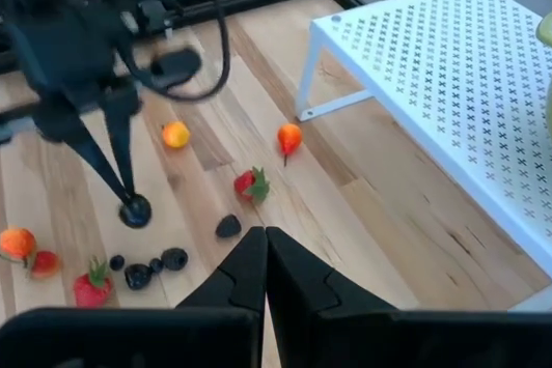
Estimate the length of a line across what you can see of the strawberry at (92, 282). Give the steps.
Real size ≈ 3.2 cm
Edge pixels: (75, 282), (111, 282)
Apparent size = 111 - 75 = 36 px
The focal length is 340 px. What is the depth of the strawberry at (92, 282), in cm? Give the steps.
Distance from the camera = focal length × real size / apparent size = 340 × 3.2 / 36 = 30.2 cm
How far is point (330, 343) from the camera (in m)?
0.053
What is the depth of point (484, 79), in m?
0.291
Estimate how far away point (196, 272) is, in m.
0.335
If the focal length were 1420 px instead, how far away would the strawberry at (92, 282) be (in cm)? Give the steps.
Distance from the camera = focal length × real size / apparent size = 1420 × 3.2 / 36 = 126.2 cm
